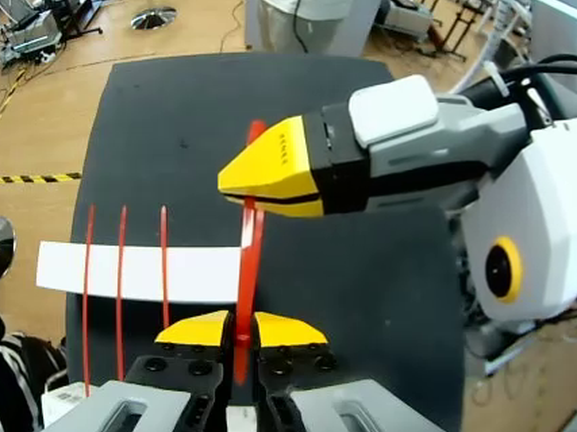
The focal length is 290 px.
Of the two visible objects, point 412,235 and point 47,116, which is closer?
point 412,235

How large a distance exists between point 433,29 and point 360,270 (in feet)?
9.032

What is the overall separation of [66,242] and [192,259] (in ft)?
3.971

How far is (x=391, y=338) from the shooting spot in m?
0.419

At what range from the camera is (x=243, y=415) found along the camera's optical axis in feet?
1.037

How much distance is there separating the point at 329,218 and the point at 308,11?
639 mm

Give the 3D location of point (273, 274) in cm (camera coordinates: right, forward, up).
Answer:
(-2.1, 42.5, -8.9)

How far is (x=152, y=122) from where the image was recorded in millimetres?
477

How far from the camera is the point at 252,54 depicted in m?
0.575

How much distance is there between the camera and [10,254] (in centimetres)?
96.1

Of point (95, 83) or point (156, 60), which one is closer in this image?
point (156, 60)

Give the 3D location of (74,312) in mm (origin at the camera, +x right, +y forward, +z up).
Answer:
(-328, 343, -165)

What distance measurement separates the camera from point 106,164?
1.420ft

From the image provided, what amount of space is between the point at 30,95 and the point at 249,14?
5.447 ft

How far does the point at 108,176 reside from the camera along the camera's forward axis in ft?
1.401

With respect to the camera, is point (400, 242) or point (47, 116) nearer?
point (400, 242)

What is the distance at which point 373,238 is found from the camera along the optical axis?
472 millimetres
